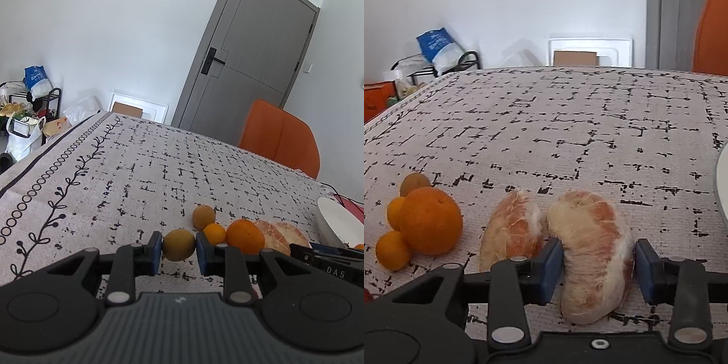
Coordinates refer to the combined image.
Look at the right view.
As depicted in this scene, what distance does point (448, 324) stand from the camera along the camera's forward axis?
61 mm

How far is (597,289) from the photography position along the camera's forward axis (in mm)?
118

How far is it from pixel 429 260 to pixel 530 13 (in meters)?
1.70

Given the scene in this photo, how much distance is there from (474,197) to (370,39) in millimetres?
2477

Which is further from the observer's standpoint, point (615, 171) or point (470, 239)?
point (615, 171)

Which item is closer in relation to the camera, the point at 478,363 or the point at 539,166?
the point at 478,363

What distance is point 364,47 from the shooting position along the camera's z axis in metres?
2.04

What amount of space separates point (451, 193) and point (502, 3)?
1.70 m

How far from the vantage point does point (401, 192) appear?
0.22 metres

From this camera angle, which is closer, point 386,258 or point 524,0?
point 386,258

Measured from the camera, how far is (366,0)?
1789 millimetres

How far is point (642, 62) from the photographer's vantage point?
1519 mm

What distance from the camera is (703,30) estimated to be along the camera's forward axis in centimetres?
50.5

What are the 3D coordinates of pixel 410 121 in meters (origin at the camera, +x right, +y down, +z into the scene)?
(-0.176, -0.074, 0.369)

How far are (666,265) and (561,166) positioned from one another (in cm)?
15.4

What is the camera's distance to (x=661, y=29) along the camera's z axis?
137.3 cm

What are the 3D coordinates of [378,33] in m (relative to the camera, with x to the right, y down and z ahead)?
(-1.327, -1.081, 1.934)
